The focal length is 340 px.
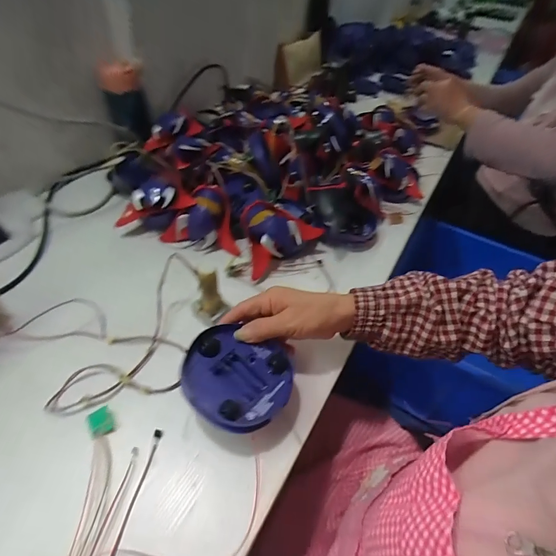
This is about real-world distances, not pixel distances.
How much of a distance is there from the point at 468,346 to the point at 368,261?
0.242 meters

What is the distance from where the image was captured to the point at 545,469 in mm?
194

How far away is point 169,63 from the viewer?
2.080 ft

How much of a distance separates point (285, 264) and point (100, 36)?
0.513m

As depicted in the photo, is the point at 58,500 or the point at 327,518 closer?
the point at 58,500

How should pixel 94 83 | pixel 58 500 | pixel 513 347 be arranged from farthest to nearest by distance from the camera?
pixel 94 83 → pixel 513 347 → pixel 58 500

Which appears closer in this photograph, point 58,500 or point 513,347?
point 58,500

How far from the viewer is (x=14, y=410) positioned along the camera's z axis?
358 mm

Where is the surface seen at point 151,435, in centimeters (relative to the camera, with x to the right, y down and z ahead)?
(-12.8, 15.8, 34.4)

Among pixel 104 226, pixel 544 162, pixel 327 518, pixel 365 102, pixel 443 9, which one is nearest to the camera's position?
pixel 327 518

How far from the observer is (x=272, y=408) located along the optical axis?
0.337 m

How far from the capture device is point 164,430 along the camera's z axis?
34.9 centimetres

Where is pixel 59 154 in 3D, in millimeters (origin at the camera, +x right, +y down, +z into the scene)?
(-381, -216, 598)

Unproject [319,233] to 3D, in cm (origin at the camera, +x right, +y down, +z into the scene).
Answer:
(6.3, -6.8, 52.2)

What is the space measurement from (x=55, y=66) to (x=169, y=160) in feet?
0.714

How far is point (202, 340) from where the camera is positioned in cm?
35.9

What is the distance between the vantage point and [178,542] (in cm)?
29.0

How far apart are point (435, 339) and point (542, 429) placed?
5.81 inches

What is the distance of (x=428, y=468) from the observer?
0.232 metres

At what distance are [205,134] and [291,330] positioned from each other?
1.394ft

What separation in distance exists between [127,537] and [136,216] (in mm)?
404

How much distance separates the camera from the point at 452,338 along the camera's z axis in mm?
362

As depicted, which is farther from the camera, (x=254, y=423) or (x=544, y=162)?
(x=544, y=162)
